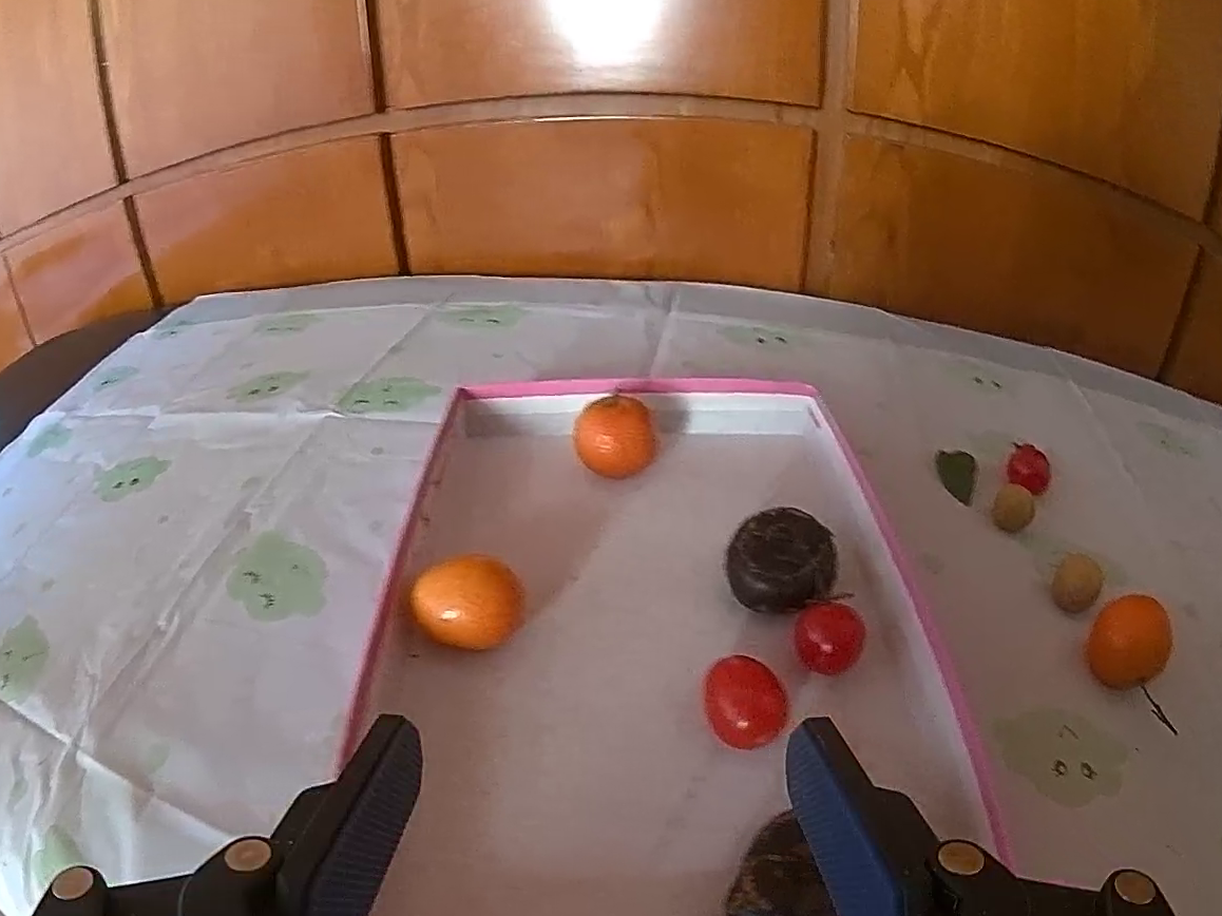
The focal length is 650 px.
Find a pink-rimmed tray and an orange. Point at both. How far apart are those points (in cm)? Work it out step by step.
Pink-rimmed tray: at (862, 569), depth ≈ 25.8 cm
Orange: at (471, 600), depth ≈ 21.8 cm
Difference across the image ≈ 15.5 cm
Depth difference = 25.8 - 21.8 = 4.0 cm
Straight-line distance = √(difference across the image² + depth difference²) = √(15.5² + 4.0²) = 16.0 cm
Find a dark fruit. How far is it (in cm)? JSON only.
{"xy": [770, 890], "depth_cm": 14.6}
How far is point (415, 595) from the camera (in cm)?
22.2
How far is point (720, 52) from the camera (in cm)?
38.9
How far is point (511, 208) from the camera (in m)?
0.517
